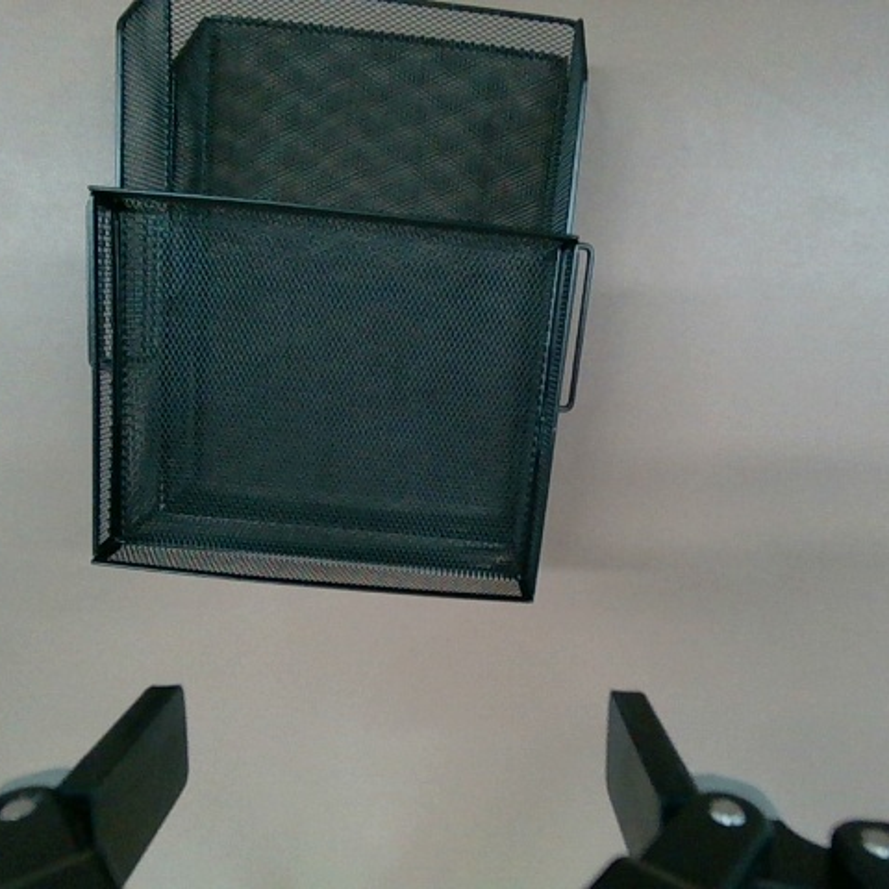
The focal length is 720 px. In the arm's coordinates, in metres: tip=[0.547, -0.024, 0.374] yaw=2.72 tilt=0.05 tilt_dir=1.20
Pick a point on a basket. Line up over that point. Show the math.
Basket: pixel (338, 263)
Spot straight below the gripper: (429, 449)
Offset right in the picture ≈ -0.046 m
Offset up in the picture ≈ 0.121 m
Picture right, in the arm's axes = (cos(yaw), sin(yaw)) = (cos(2.72), sin(2.72)) = (-0.912, 0.409)
Picture up, in the arm's axes = (-sin(yaw), cos(yaw)) = (-0.409, -0.912)
Move = offset right × picture right + offset up × picture up = -0.046 × (-0.912, 0.409) + 0.121 × (-0.409, -0.912) = (-0.008, -0.129) m
Target = tip + move = (0.547, -0.024) + (-0.008, -0.129) = (0.539, -0.153) m
Length of the move = √((-0.008)² + (-0.129)²) = 0.129 m
Lined up before the move (within 0.02 m)? 0.129 ≥ 0.02, so no
